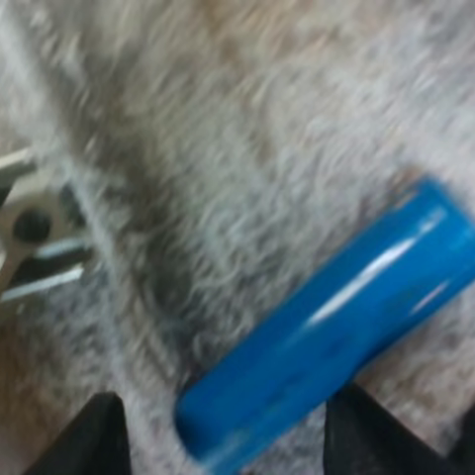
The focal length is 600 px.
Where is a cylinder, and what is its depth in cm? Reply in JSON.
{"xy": [425, 251], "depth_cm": 9.3}
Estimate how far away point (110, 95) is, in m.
0.101
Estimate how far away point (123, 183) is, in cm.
10.6
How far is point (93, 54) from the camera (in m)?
0.099
